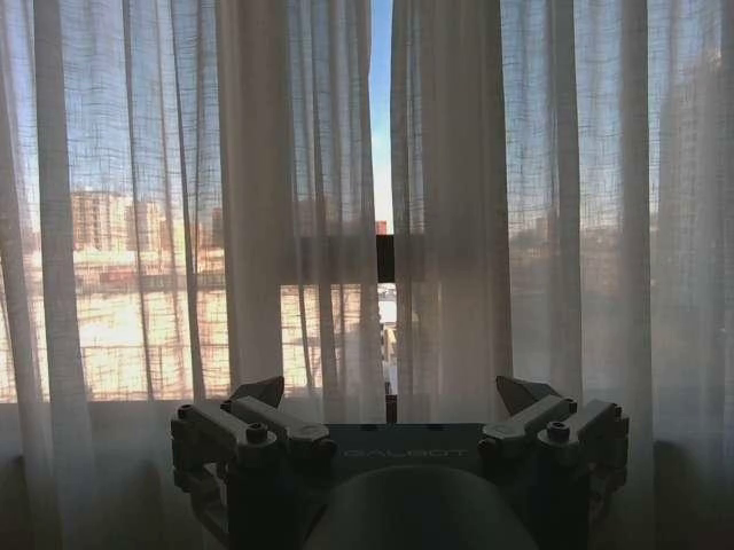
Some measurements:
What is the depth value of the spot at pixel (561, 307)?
around 35.5 inches

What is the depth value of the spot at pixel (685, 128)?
around 35.2 inches

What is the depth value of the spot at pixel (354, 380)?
around 36.2 inches

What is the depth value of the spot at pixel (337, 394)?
around 35.9 inches

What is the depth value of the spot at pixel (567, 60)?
around 34.5 inches

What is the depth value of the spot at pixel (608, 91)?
around 35.1 inches

